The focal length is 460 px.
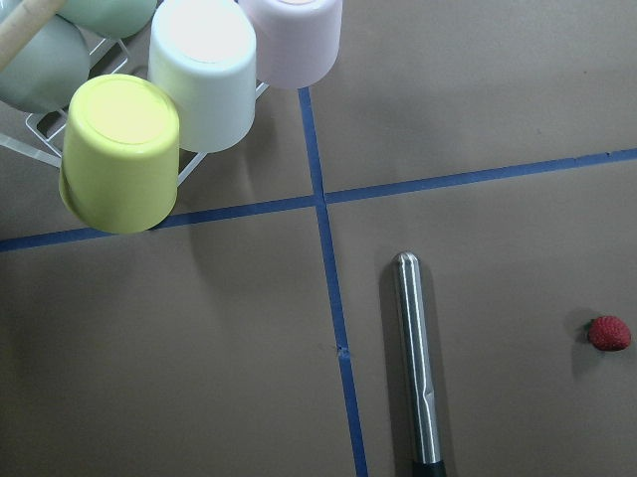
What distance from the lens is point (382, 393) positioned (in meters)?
0.397

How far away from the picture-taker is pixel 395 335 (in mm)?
400

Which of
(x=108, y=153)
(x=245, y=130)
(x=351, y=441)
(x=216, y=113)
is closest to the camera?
(x=108, y=153)

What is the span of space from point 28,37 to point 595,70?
1.460 feet

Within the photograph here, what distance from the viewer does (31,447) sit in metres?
0.385

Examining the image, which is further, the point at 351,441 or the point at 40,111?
the point at 351,441

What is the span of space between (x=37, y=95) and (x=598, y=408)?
0.510 m

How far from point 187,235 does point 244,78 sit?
172mm

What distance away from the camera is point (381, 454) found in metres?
0.395

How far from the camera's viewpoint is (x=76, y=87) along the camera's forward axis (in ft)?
1.085

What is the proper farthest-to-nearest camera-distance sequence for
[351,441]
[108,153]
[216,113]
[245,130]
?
[351,441] → [245,130] → [216,113] → [108,153]

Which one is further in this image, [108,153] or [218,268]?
[218,268]

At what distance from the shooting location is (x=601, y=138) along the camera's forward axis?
416 millimetres

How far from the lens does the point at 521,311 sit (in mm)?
405

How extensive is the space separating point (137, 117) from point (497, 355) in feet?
1.111

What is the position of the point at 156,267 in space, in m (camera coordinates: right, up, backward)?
(-0.139, -0.023, -0.397)

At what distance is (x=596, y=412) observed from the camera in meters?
0.403

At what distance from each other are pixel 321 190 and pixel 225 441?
0.754 ft

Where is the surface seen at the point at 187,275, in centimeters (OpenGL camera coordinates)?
(-11.3, -3.0, -39.7)

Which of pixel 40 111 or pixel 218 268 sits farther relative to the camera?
pixel 218 268

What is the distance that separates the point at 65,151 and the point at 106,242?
0.471 ft

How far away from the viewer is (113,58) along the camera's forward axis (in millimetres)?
403

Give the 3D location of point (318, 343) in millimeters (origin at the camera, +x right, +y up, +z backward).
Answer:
(0, -88, -398)
